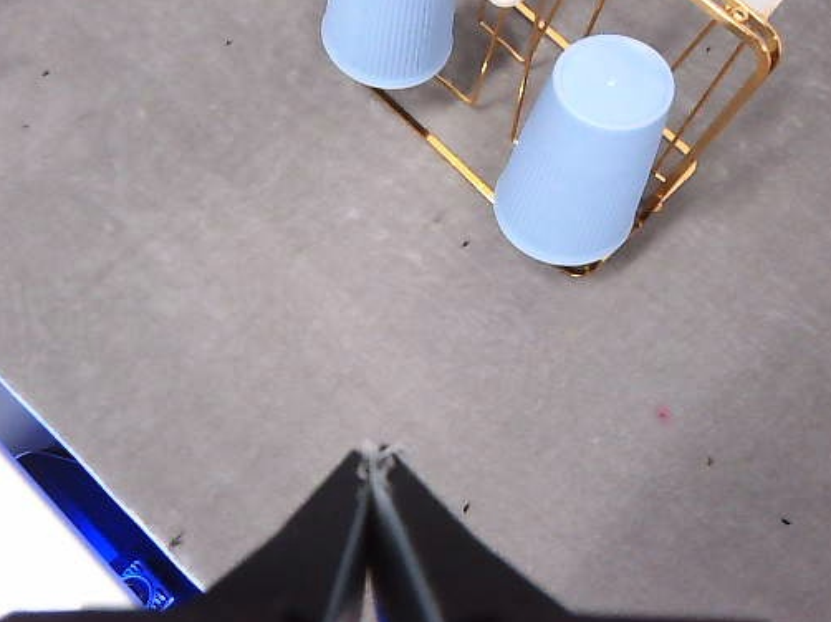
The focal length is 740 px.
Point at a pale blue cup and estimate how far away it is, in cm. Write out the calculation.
Pixel: (389, 12)
Endpoints: (328, 2), (454, 11)
Span in pixels = sqrt((454 - 328)^2 + (11 - 2)^2) = 126 px
Real span: about 7.2 cm
Depth = focal length * real span / span in pixels = 740 * 7.2 / 126 = 42.3 cm
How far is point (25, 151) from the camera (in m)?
0.48
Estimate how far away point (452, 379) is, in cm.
45.1
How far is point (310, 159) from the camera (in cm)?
48.9
